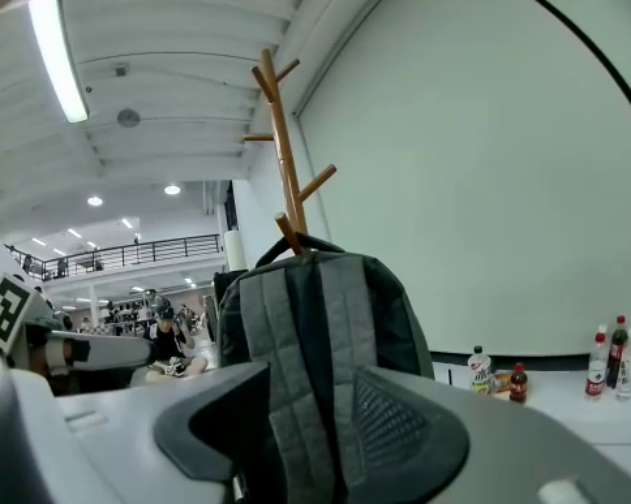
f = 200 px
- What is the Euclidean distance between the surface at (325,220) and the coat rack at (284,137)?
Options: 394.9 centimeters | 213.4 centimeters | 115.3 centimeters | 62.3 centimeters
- 115.3 centimeters
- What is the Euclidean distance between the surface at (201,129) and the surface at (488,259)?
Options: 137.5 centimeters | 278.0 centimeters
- 278.0 centimeters
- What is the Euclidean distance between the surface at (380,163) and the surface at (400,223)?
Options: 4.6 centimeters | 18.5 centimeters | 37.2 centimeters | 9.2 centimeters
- 37.2 centimeters
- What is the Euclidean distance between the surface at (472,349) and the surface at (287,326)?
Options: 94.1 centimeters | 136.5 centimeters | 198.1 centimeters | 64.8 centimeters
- 94.1 centimeters
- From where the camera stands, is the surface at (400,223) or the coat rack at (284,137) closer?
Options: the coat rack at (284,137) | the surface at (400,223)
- the coat rack at (284,137)
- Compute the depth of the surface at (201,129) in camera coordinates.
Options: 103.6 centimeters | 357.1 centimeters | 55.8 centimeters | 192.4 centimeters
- 192.4 centimeters
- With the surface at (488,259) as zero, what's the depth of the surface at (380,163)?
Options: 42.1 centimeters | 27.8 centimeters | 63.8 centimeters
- 42.1 centimeters
